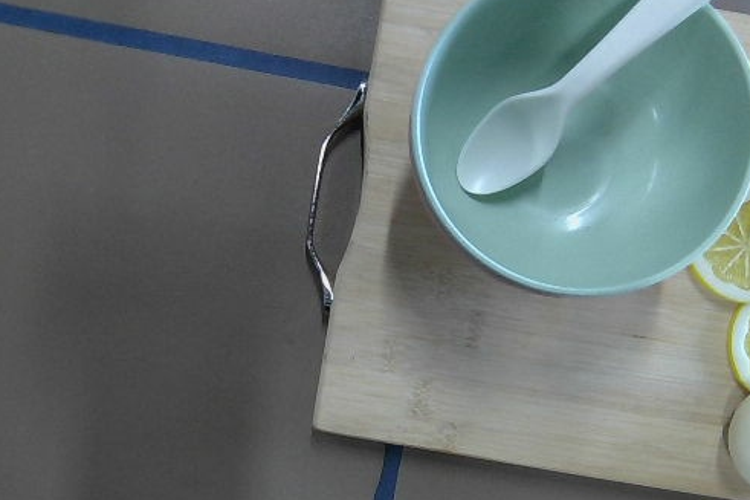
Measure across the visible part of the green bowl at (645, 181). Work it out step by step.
Actual span ≈ 13.5 cm
Edge pixels: (446, 30), (726, 225)
Span in pixels = sqrt((726 - 446)^2 + (225 - 30)^2) = 341 px
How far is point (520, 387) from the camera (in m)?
0.352
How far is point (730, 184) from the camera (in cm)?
28.4
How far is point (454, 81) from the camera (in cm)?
30.3
